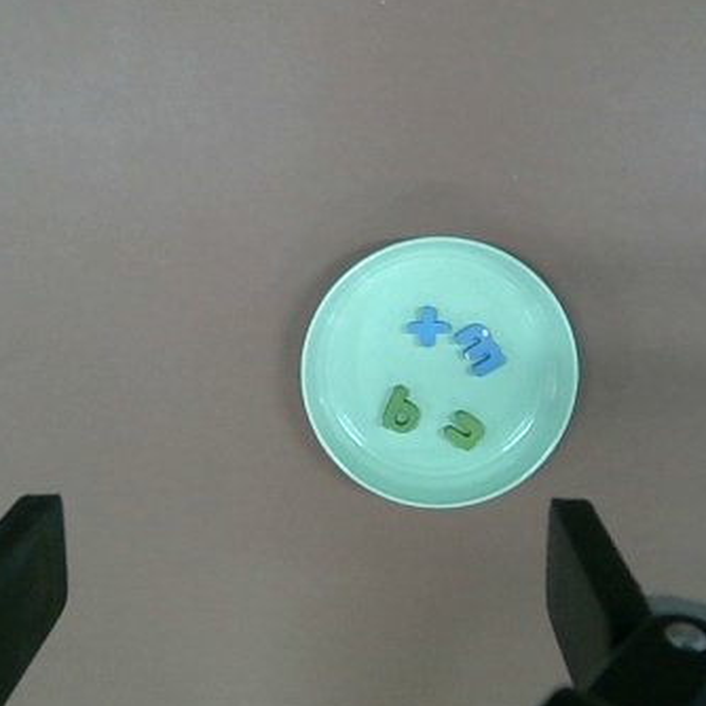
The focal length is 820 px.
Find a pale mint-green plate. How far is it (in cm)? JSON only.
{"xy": [404, 447], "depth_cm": 61.8}
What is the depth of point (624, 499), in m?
0.63
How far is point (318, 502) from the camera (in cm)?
62.8
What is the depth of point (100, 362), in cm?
62.0
